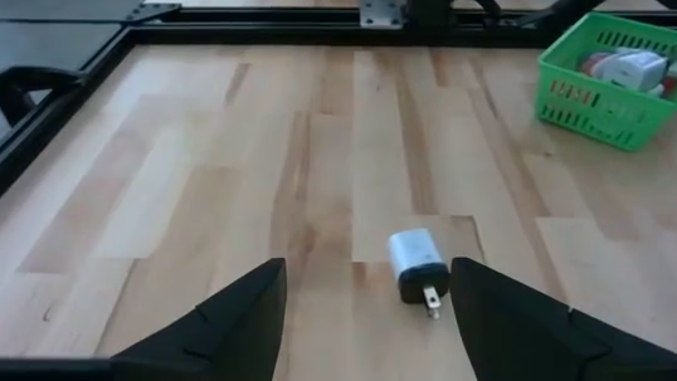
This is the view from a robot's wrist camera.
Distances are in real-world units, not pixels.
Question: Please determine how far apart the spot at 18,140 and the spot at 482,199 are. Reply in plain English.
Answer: Measured in 3D, the distance from the spot at 18,140 to the spot at 482,199 is 383 mm.

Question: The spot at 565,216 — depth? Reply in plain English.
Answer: Along the camera's viewing axis, the spot at 565,216 is 297 mm out.

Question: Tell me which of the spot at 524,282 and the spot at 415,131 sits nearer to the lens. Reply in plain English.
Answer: For the spot at 524,282 versus the spot at 415,131, closer to the camera is the spot at 524,282.

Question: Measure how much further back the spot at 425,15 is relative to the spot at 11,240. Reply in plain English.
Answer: The spot at 425,15 is more remote from the camera than the spot at 11,240 by 206 mm.

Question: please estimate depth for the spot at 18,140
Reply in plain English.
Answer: Measured from the camera, the spot at 18,140 is 338 mm away.

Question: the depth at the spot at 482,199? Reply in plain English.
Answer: The distance between the lens and the spot at 482,199 is 310 mm.

